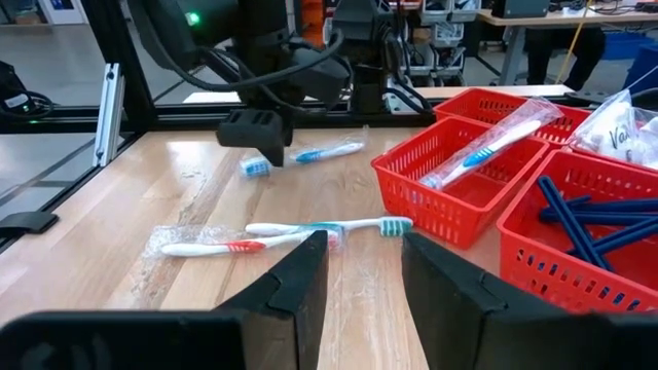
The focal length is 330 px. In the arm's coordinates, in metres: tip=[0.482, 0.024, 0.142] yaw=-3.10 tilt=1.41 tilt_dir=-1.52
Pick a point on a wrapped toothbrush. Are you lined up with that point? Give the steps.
Wrapped toothbrush: at (494, 145)
Going straight down, the gripper lands: below the image
Gap right in the image: about 0.153 m
Gap up in the image: about 0.228 m
Image right, in the arm's axes = (cos(yaw), sin(yaw)) = (cos(-3.10), sin(-3.10)) = (-0.999, -0.042)
Image up, in the arm's axes = (-sin(yaw), cos(yaw)) = (0.042, -0.999)
Move = gap right * image right + gap up * image up = 0.153 * (-0.999, -0.042) + 0.228 * (0.042, -0.999) = (-0.143, -0.234) m
Goal = tip + move = (0.482, 0.024) + (-0.143, -0.234) = (0.339, -0.210) m
Distance to move = sqrt((-0.143)^2 + (-0.234)^2) = 0.274 m
Lined up (within 0.02 m)? 0.274 >= 0.02, so no
